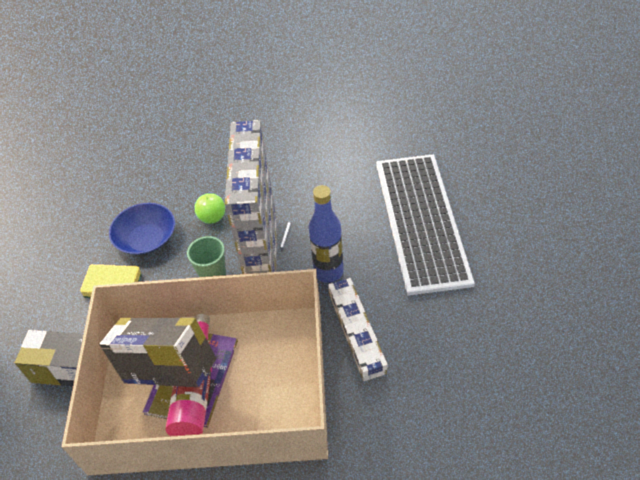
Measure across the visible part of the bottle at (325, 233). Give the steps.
True size ≈ 5.6 cm
Edges: (309, 234), (340, 233)
Apparent size = √((340 - 309)² + (234 - 233)²) = 31 px
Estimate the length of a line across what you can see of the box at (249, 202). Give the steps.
True size ≈ 27.4 cm
Edges: (236, 122), (261, 272)
Apparent size = √((261 - 236)² + (272 - 122)²) = 152 px
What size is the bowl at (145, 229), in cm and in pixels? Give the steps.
True size ≈ 13.2 cm
Edges: (109, 229), (173, 229)
Apparent size = 173 - 109 = 64 px
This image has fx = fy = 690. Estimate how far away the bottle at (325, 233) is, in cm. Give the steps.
Distance = focal length × true size / apparent size = 690 × 5.6 / 31 = 124.6 cm
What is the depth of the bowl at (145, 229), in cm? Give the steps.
Distance = focal length × true size / apparent size = 690 × 13.2 / 64 = 142.3 cm
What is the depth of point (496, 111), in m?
1.634
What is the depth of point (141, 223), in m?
1.472
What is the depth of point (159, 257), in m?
1.418
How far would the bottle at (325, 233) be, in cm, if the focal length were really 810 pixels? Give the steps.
Distance = focal length × true size / apparent size = 810 × 5.6 / 31 = 146.3 cm
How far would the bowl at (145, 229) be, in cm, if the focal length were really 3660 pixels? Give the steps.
Distance = focal length × true size / apparent size = 3660 × 13.2 / 64 = 754.9 cm
